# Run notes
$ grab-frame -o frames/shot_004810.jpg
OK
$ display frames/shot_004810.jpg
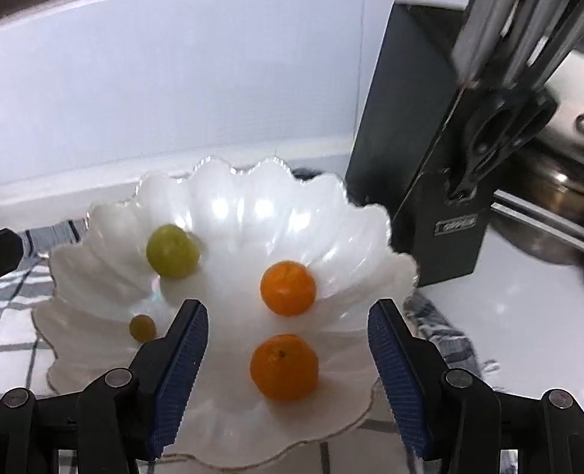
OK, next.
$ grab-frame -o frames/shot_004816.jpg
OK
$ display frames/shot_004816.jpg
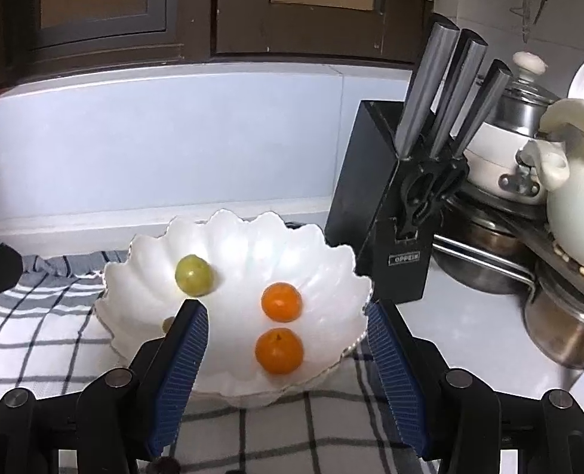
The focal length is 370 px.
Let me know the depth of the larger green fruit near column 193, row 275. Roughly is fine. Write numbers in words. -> forty-one centimetres
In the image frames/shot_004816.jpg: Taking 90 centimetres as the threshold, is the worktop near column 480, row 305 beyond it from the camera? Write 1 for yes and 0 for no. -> 0
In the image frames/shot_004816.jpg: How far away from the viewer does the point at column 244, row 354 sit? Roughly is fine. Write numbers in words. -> thirty-six centimetres
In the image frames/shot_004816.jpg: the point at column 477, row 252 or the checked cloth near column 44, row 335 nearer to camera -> the checked cloth near column 44, row 335
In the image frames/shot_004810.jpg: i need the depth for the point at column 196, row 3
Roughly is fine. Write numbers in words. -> twenty-nine centimetres
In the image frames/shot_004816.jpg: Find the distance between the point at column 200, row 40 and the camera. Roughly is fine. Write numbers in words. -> forty-five centimetres
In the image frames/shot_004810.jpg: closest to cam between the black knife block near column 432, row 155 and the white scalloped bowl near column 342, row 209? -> the black knife block
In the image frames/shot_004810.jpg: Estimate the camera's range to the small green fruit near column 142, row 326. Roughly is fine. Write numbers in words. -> twenty-seven centimetres
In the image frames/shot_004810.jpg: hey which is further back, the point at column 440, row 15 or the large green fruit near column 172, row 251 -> the large green fruit near column 172, row 251
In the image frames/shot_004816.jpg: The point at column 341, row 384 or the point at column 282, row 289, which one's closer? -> the point at column 341, row 384
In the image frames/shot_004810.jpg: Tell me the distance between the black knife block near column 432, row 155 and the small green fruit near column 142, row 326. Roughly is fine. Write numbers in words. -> twenty-five centimetres
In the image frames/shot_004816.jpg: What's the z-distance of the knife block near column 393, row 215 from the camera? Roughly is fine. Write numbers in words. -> thirty-nine centimetres
